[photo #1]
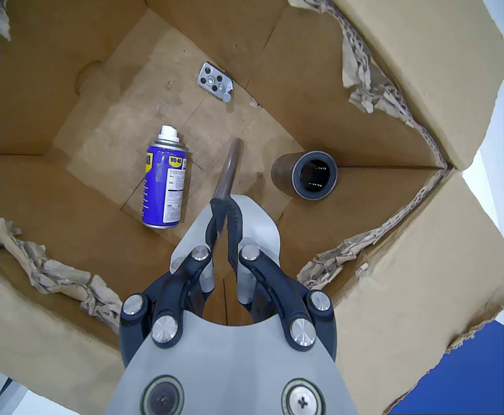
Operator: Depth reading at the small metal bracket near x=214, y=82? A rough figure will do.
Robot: 21 centimetres
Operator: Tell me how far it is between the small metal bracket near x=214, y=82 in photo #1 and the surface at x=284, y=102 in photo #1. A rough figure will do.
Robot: 9 centimetres
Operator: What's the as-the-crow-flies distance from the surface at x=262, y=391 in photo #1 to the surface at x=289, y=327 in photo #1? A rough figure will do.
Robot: 2 centimetres
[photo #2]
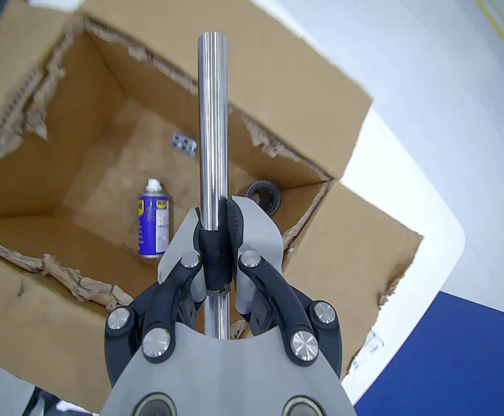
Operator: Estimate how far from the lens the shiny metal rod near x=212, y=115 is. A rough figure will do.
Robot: 10 centimetres
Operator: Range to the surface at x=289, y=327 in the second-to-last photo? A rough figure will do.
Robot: 6 centimetres
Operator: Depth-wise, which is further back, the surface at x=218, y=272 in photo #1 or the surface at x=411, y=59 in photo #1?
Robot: The surface at x=218, y=272 in photo #1
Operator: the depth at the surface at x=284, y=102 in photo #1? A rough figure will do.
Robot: 19 centimetres
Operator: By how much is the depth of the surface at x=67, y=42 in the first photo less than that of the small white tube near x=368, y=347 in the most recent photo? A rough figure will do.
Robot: 23 centimetres
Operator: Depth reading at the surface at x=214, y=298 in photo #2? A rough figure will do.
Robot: 11 centimetres
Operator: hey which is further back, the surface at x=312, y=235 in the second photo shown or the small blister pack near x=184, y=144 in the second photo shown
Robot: The small blister pack near x=184, y=144 in the second photo shown
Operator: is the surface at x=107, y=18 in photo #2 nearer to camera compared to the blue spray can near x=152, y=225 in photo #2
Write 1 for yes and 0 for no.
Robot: 1
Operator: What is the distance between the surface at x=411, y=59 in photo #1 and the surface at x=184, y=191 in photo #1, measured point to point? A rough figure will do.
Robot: 25 centimetres
